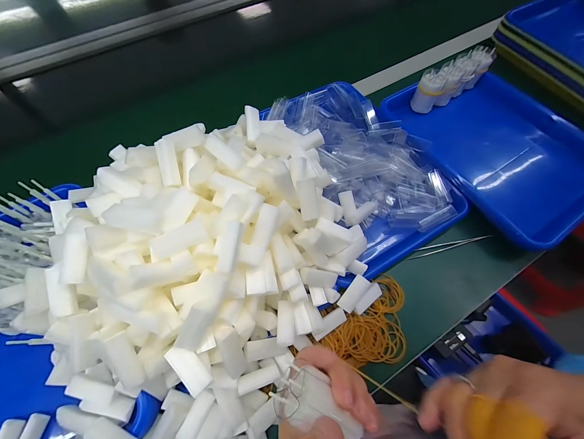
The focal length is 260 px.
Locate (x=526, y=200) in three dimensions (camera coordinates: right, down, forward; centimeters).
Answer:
(50.5, -4.0, 55.4)

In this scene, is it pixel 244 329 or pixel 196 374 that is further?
pixel 244 329

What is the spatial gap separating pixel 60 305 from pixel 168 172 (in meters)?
0.153

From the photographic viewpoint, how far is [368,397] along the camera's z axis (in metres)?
0.204

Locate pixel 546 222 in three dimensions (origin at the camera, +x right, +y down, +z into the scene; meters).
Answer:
(0.505, 0.006, 0.510)

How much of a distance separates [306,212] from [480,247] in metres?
0.306

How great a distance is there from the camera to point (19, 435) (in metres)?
0.253

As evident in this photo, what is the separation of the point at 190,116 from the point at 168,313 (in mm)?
1804

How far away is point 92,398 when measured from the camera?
24.9cm

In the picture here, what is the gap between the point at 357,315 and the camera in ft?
1.064

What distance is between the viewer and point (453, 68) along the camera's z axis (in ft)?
1.471

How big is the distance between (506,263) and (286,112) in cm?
42.2

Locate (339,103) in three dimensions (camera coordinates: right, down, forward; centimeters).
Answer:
(8.9, -21.7, 48.2)

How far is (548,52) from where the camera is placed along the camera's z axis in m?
0.565

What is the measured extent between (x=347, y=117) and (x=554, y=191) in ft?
1.411

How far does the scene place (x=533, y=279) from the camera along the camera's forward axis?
1.049 metres

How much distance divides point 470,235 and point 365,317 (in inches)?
8.77

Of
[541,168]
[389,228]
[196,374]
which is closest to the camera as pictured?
[196,374]

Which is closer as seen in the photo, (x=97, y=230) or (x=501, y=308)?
(x=97, y=230)

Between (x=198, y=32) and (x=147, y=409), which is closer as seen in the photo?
(x=147, y=409)

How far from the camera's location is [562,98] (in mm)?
571

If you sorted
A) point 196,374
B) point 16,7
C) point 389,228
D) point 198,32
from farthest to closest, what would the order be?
point 198,32 → point 16,7 → point 389,228 → point 196,374

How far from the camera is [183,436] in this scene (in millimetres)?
247
